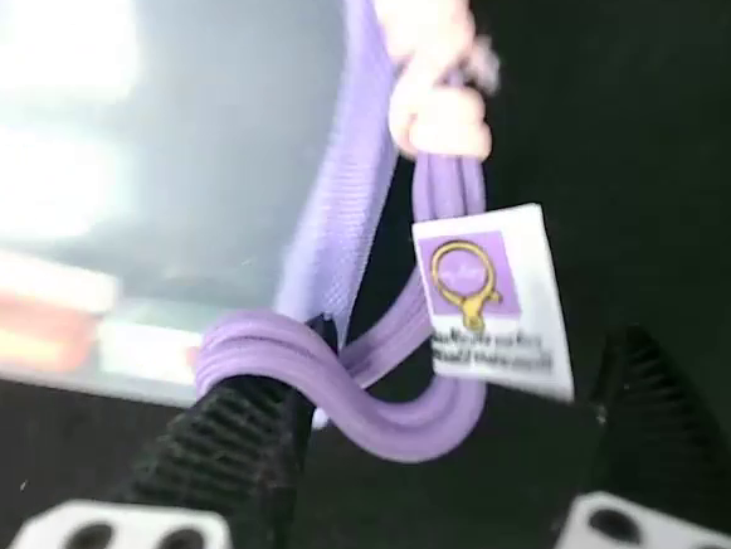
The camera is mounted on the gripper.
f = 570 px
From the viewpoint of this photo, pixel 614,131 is 18.2 cm away.
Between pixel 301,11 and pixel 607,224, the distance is 12.3 cm.
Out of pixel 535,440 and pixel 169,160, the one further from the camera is pixel 535,440.
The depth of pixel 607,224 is 19.5 cm.
